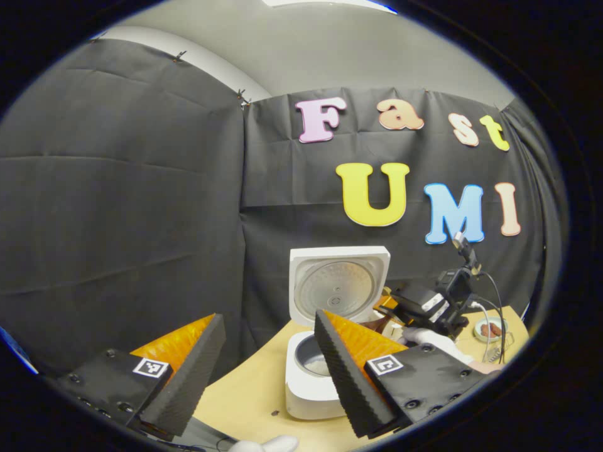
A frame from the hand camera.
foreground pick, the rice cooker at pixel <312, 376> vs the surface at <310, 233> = the rice cooker at pixel <312, 376>
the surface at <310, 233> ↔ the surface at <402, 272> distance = 52.0 centimeters
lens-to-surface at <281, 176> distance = 105.0 centimeters
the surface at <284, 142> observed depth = 106.1 centimeters
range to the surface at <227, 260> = 96.0 centimeters
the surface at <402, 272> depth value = 86.9 centimeters
